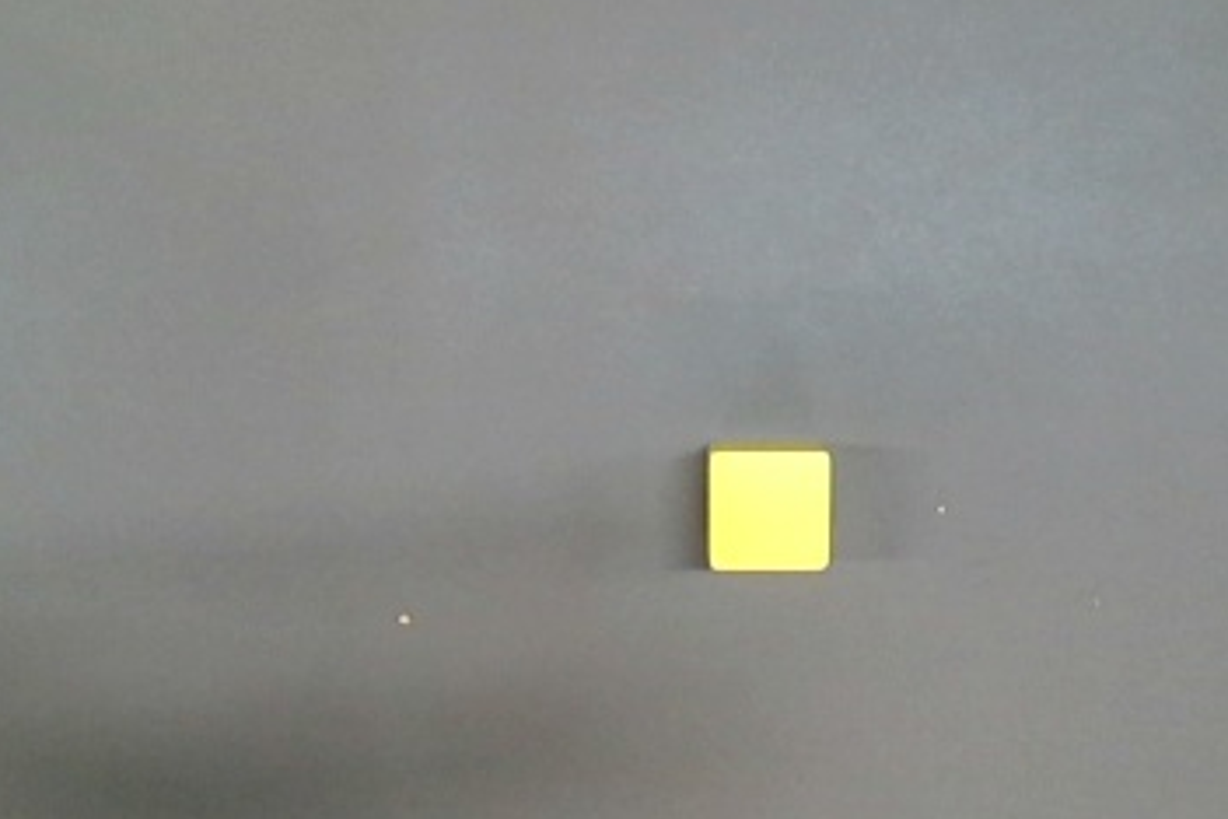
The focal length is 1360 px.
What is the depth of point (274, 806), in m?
0.627
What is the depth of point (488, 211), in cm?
59.0
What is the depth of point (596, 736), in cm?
62.0
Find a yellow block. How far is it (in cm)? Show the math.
Location: (764, 488)
Opposite edges: (769, 446), (769, 572)
Span in the image = 572 - 446 = 126 px
Physical span ≈ 5.3 cm
Depth = focal length · physical span / span in the image = 1360 · 5.3 / 126 = 57.2 cm
